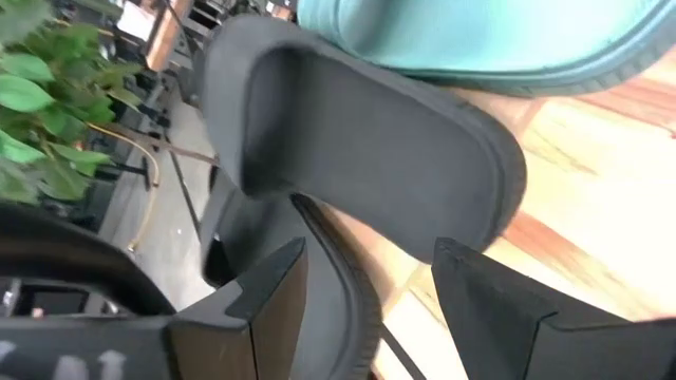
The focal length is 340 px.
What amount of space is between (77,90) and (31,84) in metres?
0.042

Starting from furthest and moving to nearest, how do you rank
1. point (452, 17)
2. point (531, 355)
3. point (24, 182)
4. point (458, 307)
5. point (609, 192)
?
1. point (24, 182)
2. point (609, 192)
3. point (452, 17)
4. point (458, 307)
5. point (531, 355)

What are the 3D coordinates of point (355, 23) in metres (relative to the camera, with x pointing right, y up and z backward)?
(0.010, 0.109, -0.217)

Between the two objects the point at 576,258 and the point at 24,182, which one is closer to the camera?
the point at 576,258

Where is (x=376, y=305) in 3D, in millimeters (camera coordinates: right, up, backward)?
(21, -65, -199)

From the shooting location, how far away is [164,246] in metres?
3.589

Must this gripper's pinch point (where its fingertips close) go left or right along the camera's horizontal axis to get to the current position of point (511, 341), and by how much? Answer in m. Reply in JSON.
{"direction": "right", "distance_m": 0.023}

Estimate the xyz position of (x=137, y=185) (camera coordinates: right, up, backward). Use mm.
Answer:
(-2636, 114, -4428)

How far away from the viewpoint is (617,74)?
0.130 m

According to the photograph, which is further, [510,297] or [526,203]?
[526,203]

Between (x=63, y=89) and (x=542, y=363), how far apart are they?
0.388m

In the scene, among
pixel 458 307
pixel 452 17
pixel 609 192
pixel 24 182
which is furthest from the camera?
pixel 24 182

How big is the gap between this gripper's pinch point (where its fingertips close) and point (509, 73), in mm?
103

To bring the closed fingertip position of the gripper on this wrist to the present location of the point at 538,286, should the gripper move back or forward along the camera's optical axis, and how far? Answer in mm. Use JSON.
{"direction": "back", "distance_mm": 38}

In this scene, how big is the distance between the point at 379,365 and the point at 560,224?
0.755 feet

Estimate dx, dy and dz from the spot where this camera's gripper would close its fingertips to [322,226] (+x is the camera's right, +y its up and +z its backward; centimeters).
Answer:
(-2.2, -0.3, -12.3)

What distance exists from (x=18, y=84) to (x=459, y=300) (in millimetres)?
355

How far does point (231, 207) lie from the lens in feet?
0.880

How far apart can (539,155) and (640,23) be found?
0.193 meters

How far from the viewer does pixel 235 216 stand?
268 millimetres

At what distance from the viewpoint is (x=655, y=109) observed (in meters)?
0.246

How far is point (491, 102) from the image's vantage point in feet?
0.584

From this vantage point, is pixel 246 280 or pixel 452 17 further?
pixel 452 17

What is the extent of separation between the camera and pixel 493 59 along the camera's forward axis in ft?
0.510

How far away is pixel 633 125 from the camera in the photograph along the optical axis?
0.831ft

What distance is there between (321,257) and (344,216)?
0.044 meters

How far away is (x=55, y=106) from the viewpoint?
11.45 inches
